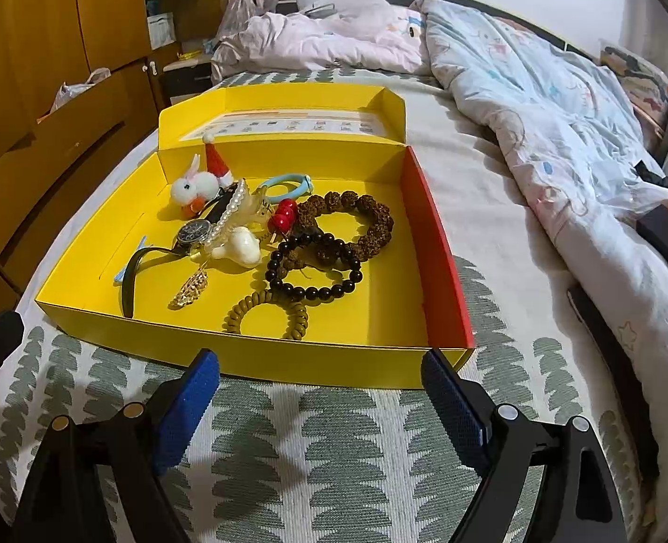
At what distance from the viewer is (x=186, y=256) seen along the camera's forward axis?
9.83 inches

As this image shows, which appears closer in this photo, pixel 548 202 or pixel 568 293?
pixel 568 293

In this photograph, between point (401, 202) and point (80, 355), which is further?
point (401, 202)

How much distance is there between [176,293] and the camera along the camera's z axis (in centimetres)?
22.0

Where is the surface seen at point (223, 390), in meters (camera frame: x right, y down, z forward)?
(-0.076, 0.083, 0.179)

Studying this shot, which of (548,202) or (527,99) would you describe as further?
(527,99)

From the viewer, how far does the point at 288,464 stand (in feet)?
0.493

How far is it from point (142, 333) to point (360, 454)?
156 mm

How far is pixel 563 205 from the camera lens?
0.869 ft

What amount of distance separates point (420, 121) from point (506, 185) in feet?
0.709

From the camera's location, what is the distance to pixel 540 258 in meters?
0.277

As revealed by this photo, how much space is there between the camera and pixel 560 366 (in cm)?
19.2

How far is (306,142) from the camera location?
312 mm

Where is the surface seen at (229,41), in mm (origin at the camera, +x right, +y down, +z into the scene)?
(-339, -783, 704)

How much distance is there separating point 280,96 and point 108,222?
40.2 cm

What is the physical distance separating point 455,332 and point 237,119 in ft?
1.437

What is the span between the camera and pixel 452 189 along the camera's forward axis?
0.339m
